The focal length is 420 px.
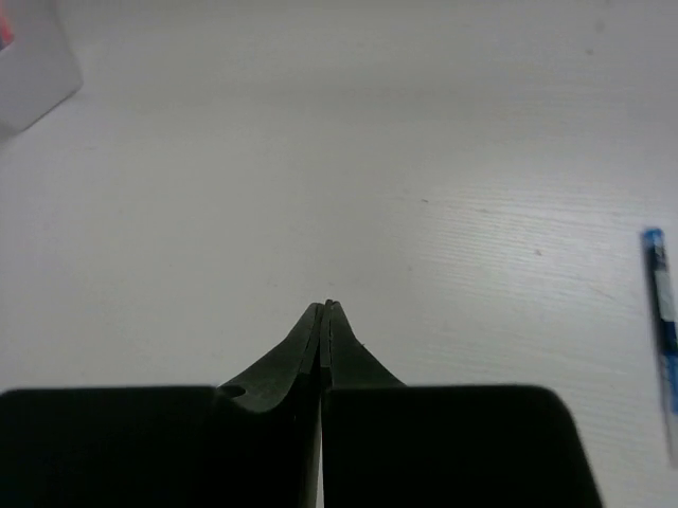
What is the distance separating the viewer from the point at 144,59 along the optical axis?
41.4 cm

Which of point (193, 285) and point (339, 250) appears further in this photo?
point (193, 285)

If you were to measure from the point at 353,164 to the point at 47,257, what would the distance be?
0.308 metres

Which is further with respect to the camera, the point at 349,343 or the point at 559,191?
the point at 559,191

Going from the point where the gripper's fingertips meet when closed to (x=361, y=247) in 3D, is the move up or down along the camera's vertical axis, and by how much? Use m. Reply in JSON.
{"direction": "up", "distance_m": 0.027}

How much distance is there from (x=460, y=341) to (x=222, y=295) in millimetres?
187

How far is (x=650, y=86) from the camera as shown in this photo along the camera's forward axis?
28.4 cm

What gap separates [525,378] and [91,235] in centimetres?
38.5

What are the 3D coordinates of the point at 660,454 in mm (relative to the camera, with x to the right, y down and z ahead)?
(187, 116, 242)

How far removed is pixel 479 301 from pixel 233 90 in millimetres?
279

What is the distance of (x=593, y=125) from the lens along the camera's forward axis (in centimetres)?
28.8

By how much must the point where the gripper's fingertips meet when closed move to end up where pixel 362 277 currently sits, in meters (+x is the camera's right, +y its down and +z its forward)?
(0.021, -0.004, 0.162)

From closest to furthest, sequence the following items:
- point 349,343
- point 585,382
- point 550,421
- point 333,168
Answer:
point 550,421 → point 349,343 → point 585,382 → point 333,168

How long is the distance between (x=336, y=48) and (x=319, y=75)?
28mm

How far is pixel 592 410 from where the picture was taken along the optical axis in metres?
0.255

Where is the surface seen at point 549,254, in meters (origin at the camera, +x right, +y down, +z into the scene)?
(0.140, -0.002, 0.280)

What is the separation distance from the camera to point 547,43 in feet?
1.011

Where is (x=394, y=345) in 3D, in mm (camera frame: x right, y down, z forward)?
(38, 62, 295)

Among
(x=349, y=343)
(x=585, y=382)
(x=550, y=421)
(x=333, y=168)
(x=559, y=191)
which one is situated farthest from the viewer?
(x=333, y=168)

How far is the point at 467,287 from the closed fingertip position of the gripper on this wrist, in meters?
0.168

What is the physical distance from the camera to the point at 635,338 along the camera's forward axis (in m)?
0.257

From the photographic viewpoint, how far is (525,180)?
11.55 inches

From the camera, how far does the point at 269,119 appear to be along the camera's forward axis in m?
0.360

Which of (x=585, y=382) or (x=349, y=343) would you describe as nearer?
(x=349, y=343)

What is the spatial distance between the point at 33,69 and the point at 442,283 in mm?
422

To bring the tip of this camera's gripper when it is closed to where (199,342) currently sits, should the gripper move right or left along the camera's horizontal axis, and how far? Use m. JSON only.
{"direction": "left", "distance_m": 0.109}

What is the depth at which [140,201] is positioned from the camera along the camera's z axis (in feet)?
1.247
